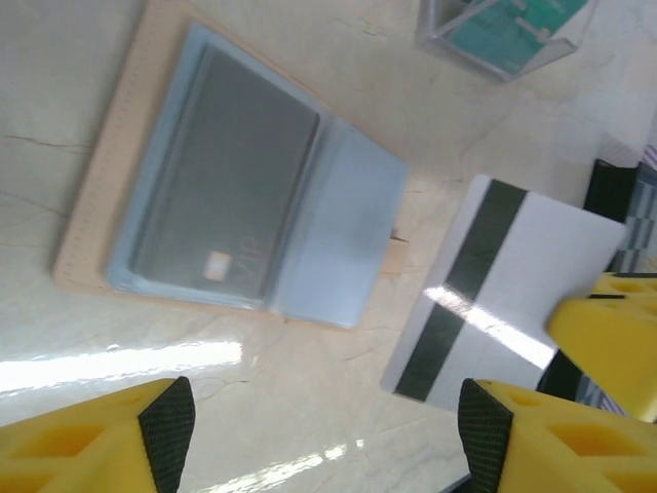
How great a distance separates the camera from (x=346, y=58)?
19.1 cm

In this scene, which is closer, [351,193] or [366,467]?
[351,193]

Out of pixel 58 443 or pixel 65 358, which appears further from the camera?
pixel 65 358

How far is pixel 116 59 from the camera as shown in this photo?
0.130 metres

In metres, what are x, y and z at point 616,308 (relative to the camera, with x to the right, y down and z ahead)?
(0.094, 0.019, 0.127)

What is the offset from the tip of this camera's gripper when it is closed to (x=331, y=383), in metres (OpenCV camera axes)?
(0.004, 0.045, 0.146)

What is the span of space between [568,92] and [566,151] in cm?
5.7

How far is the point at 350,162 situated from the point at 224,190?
0.073 m

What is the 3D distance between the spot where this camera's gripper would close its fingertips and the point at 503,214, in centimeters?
8.1

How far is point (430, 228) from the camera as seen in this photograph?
270mm

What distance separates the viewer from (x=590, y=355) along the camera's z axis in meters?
0.129

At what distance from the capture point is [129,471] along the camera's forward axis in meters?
0.065

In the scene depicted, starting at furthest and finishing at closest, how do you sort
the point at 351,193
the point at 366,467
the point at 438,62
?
the point at 366,467 → the point at 438,62 → the point at 351,193

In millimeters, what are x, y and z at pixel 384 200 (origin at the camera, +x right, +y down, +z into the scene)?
(34, -26, 224)

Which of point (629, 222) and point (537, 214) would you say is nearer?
point (537, 214)

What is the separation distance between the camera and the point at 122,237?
0.446ft

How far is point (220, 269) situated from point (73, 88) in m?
0.078

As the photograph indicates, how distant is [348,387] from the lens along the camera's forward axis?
0.251 m

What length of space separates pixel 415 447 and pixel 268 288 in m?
0.232

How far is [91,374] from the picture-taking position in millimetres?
148

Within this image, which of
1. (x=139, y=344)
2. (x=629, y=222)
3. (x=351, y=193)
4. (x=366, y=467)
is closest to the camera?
(x=139, y=344)

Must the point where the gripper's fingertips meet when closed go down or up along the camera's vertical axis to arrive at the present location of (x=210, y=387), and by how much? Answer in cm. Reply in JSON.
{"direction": "down", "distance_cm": 2.9}

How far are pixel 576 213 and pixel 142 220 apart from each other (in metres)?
0.144

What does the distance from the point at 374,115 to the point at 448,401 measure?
14.3 centimetres

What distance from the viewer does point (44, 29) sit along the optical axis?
0.117m

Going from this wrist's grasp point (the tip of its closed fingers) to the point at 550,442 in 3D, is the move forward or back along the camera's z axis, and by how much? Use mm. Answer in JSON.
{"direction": "back", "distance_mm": 30}

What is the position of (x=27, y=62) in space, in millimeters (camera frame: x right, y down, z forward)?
(-86, -54, 116)
